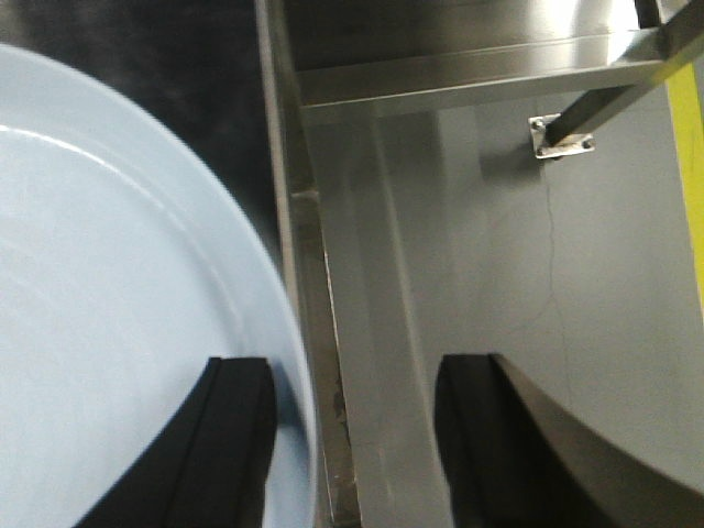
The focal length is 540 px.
point [377, 173] depth	99.1 centimetres.
point [260, 112] depth	14.4 centimetres.
point [494, 292] depth	96.0 centimetres.
point [331, 224] depth	97.9 centimetres.
